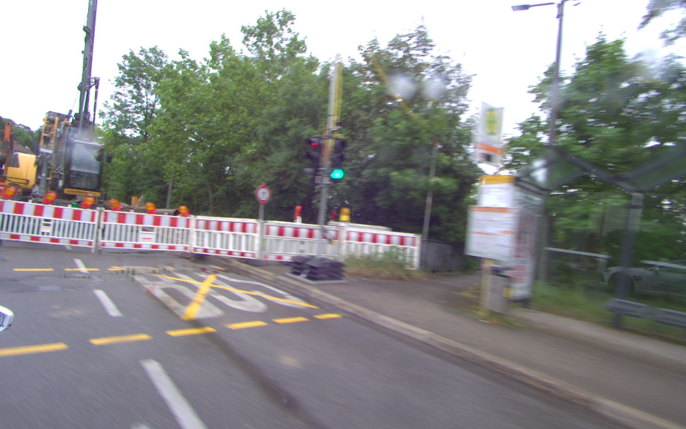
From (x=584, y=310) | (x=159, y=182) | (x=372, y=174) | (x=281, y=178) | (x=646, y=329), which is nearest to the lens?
(x=646, y=329)

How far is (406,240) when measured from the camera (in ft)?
32.6

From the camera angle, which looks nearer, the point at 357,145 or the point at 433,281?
the point at 433,281

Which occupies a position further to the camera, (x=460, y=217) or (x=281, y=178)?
(x=281, y=178)

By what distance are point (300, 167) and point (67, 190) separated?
26.6 feet

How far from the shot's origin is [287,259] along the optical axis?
9185 millimetres

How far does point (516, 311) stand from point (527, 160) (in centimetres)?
520

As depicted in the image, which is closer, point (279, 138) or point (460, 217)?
point (460, 217)

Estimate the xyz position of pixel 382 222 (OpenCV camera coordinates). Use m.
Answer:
(1.27, -0.07, 11.66)

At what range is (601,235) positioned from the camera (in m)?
8.81

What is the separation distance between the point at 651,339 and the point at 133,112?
37.1m

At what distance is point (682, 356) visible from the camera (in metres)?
4.98

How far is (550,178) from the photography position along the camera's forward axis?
10.1m

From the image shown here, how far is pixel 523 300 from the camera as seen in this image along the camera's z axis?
687cm

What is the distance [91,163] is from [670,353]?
16992mm

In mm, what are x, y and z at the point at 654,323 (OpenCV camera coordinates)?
(5528, 1697, 6281)

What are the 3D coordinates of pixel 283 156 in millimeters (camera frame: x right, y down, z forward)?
(-2416, -2577, 14055)

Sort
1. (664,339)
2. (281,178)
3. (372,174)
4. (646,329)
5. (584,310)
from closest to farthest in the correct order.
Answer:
(664,339)
(646,329)
(584,310)
(372,174)
(281,178)

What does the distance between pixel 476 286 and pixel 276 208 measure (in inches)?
374

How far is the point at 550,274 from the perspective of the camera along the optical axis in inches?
407

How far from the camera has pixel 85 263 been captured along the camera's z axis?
7.34m

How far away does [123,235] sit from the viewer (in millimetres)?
13178

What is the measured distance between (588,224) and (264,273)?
24.5ft
